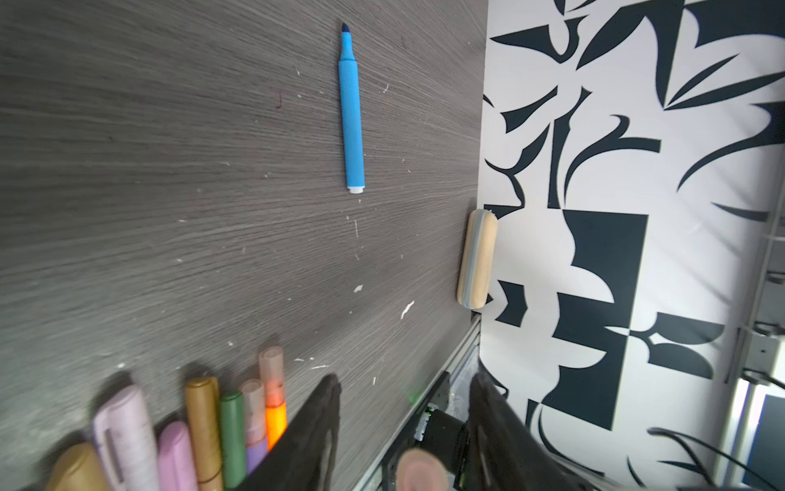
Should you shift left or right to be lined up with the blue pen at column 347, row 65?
left
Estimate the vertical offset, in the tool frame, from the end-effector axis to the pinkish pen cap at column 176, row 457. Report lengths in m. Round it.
down 0.07 meters
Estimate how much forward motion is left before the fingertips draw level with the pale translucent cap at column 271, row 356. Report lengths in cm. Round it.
7 centimeters
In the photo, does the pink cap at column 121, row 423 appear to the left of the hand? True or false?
true
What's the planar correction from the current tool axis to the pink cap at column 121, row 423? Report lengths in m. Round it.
left 0.13 meters and down 0.04 meters
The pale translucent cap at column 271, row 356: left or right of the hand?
left
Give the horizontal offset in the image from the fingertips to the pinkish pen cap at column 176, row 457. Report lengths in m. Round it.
left 0.12 meters
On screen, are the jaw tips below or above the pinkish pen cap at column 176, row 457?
above
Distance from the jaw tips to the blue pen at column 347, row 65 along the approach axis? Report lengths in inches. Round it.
7 inches
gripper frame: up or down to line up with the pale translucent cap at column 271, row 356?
down
